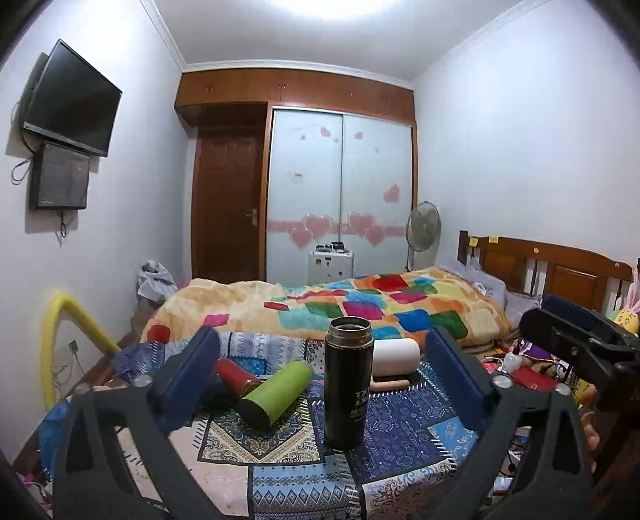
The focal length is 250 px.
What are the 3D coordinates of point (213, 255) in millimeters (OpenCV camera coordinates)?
(-1271, -47, 2822)

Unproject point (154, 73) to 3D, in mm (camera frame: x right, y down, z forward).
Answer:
(-1394, -1552, 1310)

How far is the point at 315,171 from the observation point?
7.531 feet

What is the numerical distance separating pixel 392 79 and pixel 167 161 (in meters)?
2.55

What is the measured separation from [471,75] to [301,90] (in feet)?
5.30

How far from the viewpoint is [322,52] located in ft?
5.92

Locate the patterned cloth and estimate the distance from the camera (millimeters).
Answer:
(404, 438), 312 millimeters

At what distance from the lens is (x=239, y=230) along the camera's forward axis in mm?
2823

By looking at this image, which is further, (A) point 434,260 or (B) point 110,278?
(A) point 434,260

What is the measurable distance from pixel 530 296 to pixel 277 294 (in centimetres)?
143.4

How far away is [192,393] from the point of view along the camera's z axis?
80 millimetres

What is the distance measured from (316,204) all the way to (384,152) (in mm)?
909

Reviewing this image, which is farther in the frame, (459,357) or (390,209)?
(390,209)

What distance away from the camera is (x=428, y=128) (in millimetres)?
2112

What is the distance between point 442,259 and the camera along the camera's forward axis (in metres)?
2.06

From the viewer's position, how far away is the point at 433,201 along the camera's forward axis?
2.16 meters

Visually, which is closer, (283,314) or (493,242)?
(283,314)

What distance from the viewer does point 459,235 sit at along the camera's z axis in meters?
1.76
